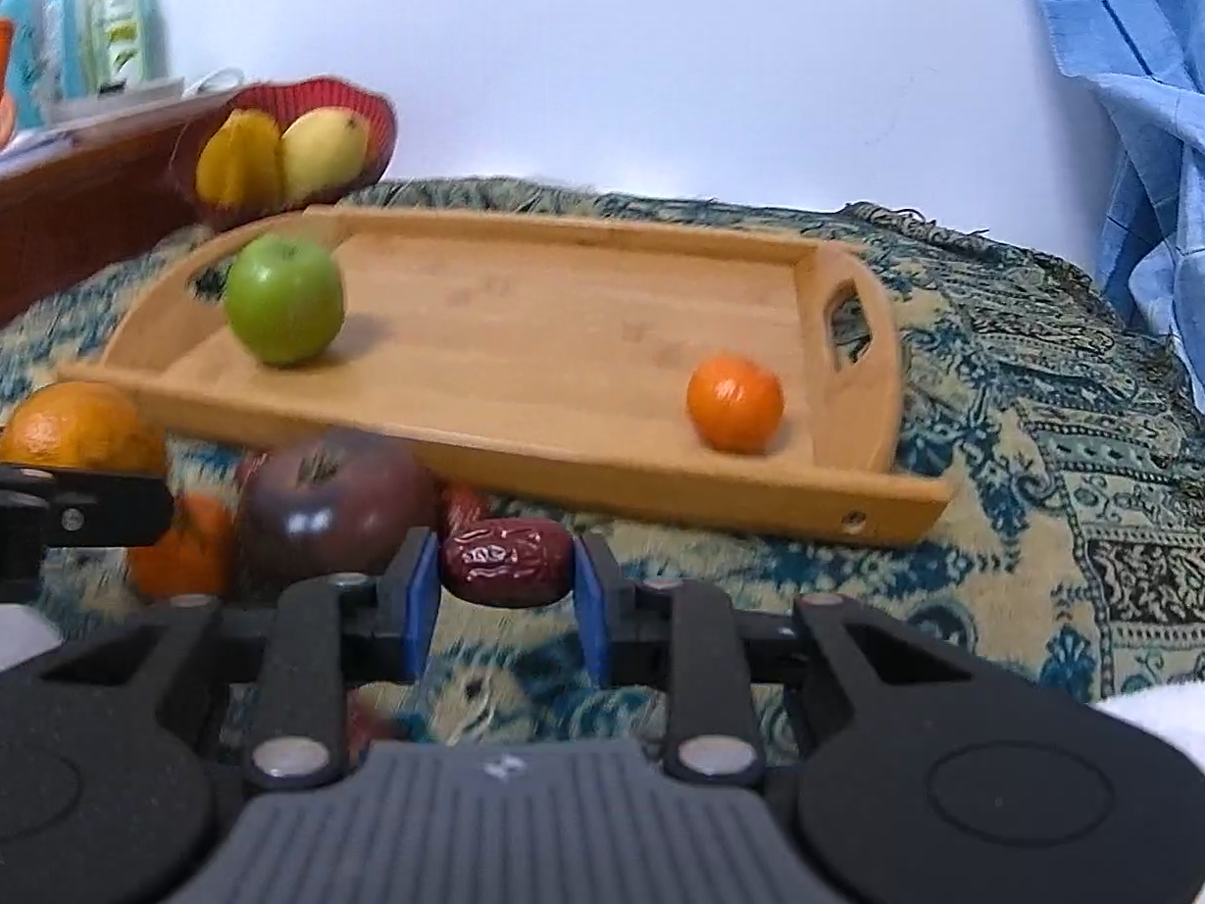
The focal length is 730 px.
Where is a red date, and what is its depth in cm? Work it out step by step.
Position in the image: (496, 562)
Edges: (507, 519), (507, 607)
Size in the image = 607 − 519 = 88 px
True size ≈ 1.7 cm
Distance from the camera = focal length × true size / size in the image = 730 × 1.7 / 88 = 14.1 cm
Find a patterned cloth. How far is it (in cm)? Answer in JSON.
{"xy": [1106, 549], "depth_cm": 20.9}
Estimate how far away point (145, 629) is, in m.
0.08
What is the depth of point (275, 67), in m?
0.85
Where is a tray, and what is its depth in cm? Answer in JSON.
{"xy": [528, 350], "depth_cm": 34.8}
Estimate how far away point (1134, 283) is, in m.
0.49
